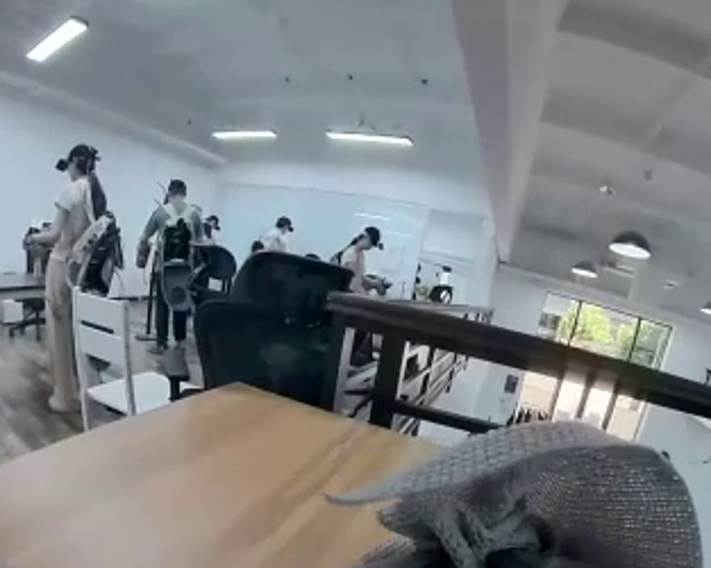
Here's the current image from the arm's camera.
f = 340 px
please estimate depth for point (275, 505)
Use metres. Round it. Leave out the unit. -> 0.42
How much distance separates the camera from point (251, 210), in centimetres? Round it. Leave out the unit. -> 648
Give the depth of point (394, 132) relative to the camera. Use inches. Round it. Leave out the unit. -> 209
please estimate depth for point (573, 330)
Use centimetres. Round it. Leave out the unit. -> 526
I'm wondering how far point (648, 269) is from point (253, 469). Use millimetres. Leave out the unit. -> 6525
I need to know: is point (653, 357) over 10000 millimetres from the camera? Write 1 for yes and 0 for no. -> 0
